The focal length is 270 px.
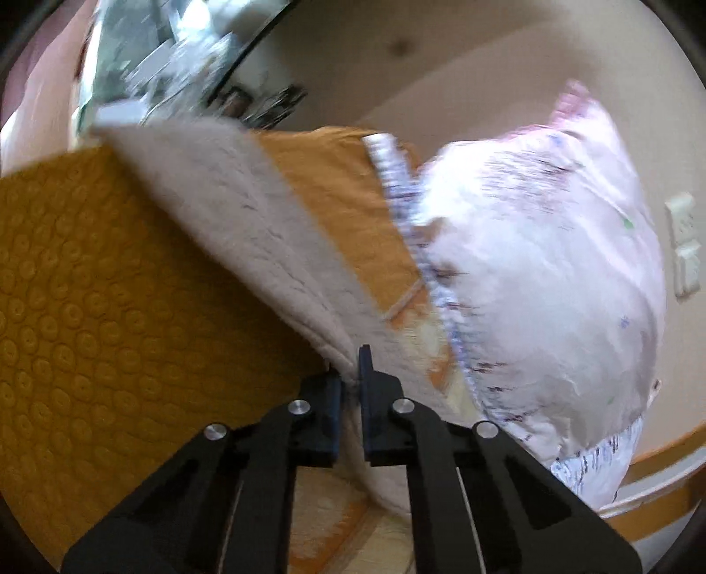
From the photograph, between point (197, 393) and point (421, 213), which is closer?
point (197, 393)

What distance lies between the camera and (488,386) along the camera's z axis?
11.35 inches

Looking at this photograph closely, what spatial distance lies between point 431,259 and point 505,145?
0.166 m

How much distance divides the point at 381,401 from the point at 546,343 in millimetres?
247

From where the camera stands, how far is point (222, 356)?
0.098m

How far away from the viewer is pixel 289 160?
17.3 cm

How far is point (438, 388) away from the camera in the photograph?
9.56 inches

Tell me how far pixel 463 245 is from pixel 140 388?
27.3cm

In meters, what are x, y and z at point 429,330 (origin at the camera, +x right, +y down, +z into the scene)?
(0.077, 0.042, 0.260)

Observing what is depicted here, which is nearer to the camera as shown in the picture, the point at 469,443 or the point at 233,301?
the point at 469,443

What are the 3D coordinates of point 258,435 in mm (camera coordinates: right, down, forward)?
(-26, 40, 64)

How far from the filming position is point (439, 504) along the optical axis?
41 mm

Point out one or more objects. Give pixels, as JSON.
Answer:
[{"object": "orange quilted cover", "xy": [88, 309]}, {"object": "sweater", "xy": [230, 208]}]

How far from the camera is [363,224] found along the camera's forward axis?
221 millimetres

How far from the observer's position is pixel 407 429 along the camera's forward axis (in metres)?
0.070

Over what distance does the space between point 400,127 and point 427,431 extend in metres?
0.463

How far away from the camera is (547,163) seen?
0.721ft

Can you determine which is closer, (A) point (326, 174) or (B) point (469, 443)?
(B) point (469, 443)
